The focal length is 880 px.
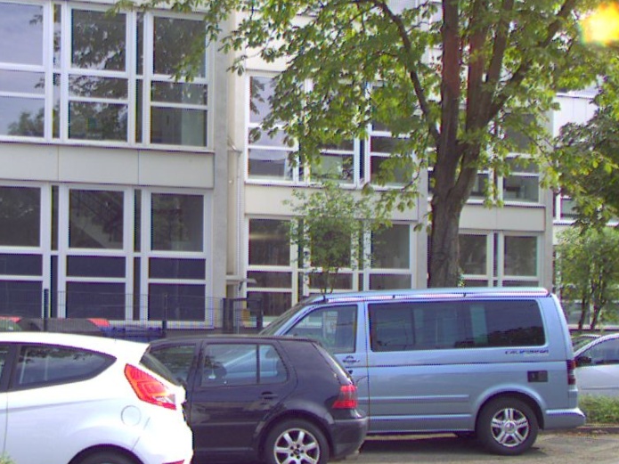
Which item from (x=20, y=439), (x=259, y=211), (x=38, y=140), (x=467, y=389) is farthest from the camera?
(x=259, y=211)

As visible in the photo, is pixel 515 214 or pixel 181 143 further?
pixel 515 214

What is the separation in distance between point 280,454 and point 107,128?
459 inches

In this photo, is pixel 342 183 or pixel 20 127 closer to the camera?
pixel 20 127

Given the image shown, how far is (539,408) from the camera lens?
11221mm

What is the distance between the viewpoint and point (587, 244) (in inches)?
1262

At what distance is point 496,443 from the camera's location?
11101mm

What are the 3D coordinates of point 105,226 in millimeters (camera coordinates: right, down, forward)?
(-5268, -180, 22585)

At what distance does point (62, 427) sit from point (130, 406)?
1.73 feet

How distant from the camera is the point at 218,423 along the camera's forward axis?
865cm

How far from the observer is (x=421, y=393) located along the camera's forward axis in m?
11.0

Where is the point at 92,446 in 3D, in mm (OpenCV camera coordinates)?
(-1624, 1564, 6462)

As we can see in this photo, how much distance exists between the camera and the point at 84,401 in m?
6.35

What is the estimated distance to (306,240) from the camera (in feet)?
69.4

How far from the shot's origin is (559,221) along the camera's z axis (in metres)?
34.9

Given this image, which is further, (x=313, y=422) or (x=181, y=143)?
(x=181, y=143)

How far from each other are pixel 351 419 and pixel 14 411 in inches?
143

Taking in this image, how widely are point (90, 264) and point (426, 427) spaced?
9.46m

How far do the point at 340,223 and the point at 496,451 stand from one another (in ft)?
35.2

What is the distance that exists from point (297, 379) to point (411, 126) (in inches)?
368

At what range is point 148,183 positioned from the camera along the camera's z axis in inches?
741

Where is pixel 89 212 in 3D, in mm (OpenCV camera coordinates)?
(-5699, -543, 22595)

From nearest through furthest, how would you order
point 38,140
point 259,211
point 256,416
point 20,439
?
1. point 20,439
2. point 256,416
3. point 38,140
4. point 259,211
